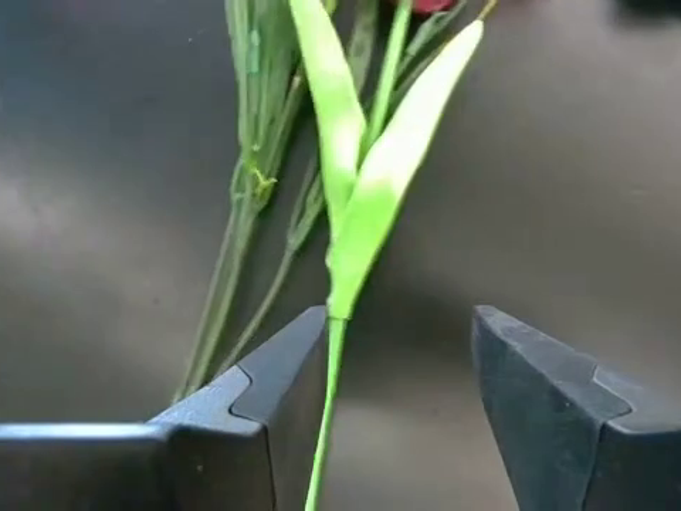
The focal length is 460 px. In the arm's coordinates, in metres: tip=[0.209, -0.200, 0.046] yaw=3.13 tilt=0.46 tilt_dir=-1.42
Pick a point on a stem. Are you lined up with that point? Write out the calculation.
Stem: pixel (388, 91)
Where the gripper would land: (408, 317)
Error right in the picture ≈ -0.006 m
Error up in the picture ≈ 0.076 m
Picture right, in the arm's axes = (cos(yaw), sin(yaw)) = (cos(3.13), sin(3.13)) = (-1.000, 0.012)
Picture up, in the arm's axes = (-sin(yaw), cos(yaw)) = (-0.012, -1.000)
Move = error right · picture right + error up · picture up = -0.006 · (-1.000, 0.012) + 0.076 · (-0.012, -1.000) = (0.005, -0.076) m
New position = tip + move = (0.209, -0.200) + (0.005, -0.076) = (0.214, -0.276) m
Distance to move = √(0.005² + (-0.076)²) = 0.076 m
Lined up (within 0.02 m)? 0.076 ≥ 0.02, so no
